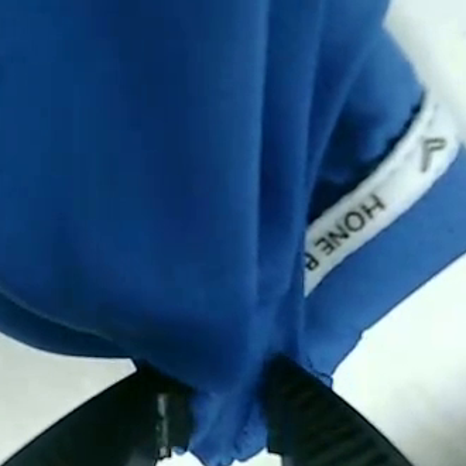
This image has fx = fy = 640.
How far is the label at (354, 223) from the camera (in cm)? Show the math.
True size: about 3.7 cm
Edges: (303, 282), (449, 117)
Apparent size = sqrt((449 - 303)^2 + (282 - 117)^2) = 220 px
Depth = focal length * true size / apparent size = 640 * 3.7 / 220 = 10.8 cm
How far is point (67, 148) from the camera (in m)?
0.115
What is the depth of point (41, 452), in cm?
10.1
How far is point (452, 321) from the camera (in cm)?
13.1
